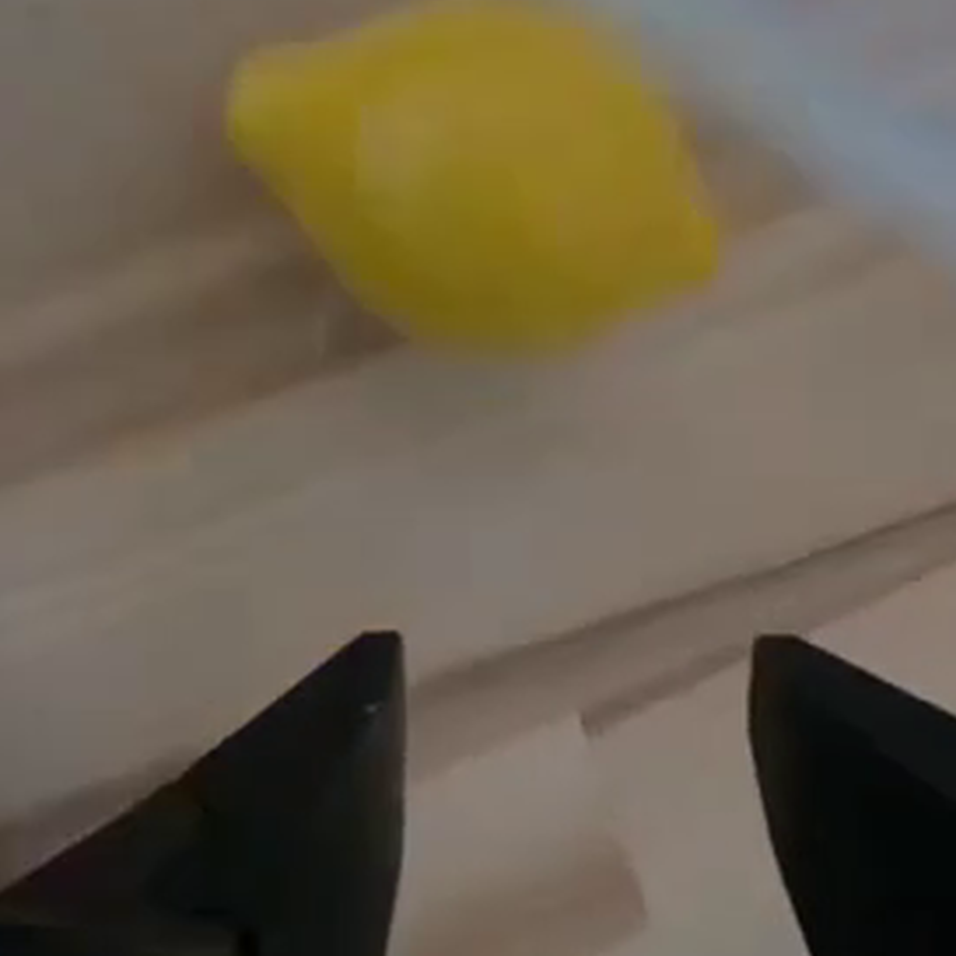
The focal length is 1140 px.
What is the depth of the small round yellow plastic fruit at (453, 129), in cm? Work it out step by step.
Actual size ~ 4.5 cm
Edges: (397, 13), (557, 344)
Size in pixels = sqrt((557 - 397)**2 + (344 - 13)**2) = 368 px
Depth = focal length * actual size / size in pixels = 1140 * 4.5 / 368 = 13.9 cm
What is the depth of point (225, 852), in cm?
6.5
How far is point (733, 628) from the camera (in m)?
0.20
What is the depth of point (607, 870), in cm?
20.1
